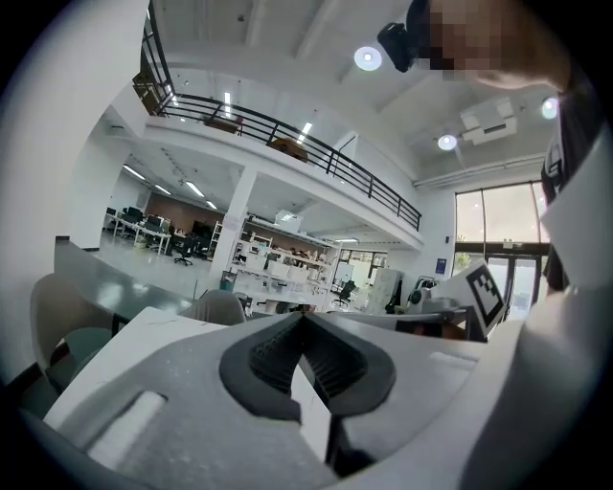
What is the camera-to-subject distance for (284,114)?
4.428 meters

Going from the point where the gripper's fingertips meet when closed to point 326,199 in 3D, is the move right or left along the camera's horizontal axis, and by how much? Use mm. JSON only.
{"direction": "right", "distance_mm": 416}

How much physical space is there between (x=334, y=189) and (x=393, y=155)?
3.162m

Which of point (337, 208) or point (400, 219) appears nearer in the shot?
point (337, 208)

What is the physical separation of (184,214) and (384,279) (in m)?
8.897

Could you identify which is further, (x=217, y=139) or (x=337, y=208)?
(x=337, y=208)

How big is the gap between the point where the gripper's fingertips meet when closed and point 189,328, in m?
0.688

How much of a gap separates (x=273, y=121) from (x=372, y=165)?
2957 millimetres

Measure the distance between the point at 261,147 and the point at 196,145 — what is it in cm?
113.4

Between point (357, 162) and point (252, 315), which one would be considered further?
point (357, 162)

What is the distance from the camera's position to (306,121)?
4547mm

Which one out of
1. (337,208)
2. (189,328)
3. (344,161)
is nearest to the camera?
(189,328)

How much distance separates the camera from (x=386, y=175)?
394.8cm

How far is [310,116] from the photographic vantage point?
14.045 ft

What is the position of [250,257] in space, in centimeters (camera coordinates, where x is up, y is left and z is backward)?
(-24.9, 88.3, -229.1)

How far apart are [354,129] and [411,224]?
3539 mm

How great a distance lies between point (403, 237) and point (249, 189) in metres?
4.107

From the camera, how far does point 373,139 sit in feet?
11.601

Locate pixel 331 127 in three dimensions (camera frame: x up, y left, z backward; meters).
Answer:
(4.329, -1.044, -4.521)

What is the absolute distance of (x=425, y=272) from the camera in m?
3.789

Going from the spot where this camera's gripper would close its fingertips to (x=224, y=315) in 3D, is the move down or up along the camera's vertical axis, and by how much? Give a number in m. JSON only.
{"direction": "down", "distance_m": 0.436}

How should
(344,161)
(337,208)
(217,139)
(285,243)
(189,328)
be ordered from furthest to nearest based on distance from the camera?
1. (285,243)
2. (344,161)
3. (337,208)
4. (217,139)
5. (189,328)

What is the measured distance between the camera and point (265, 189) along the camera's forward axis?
3485 mm

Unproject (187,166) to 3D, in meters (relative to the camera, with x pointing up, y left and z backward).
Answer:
(2.002, 3.030, -2.878)

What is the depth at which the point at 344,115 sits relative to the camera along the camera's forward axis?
10.297ft

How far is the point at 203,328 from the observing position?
510mm

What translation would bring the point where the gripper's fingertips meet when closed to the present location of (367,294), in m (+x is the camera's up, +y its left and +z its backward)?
(-1.985, -2.491, -5.151)
